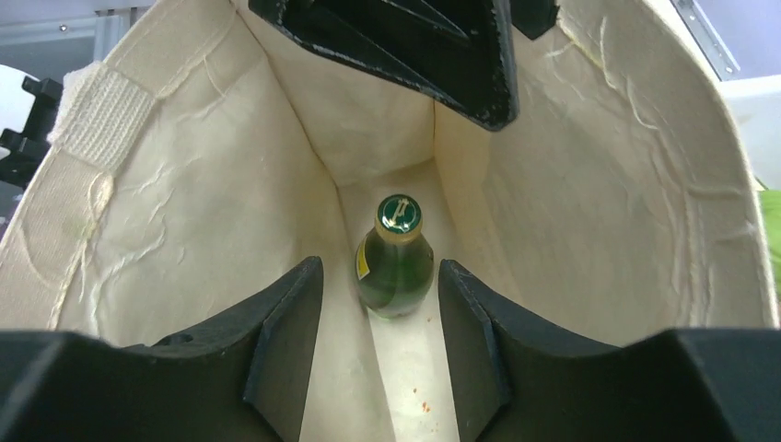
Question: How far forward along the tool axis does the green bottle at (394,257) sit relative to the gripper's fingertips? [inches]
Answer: Approximately 2.8 in.

